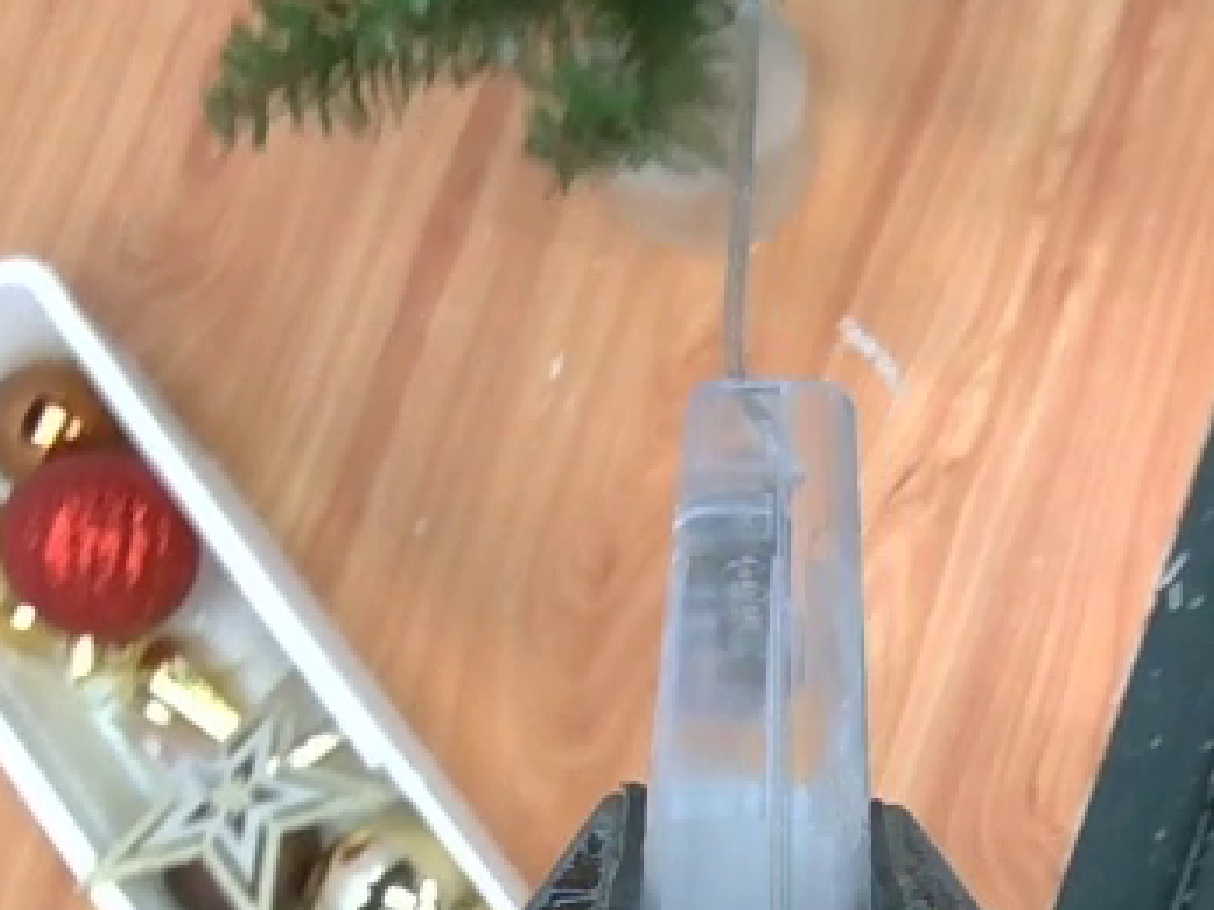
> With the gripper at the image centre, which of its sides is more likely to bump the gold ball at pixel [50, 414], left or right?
left
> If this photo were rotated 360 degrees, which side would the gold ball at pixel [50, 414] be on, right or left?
left
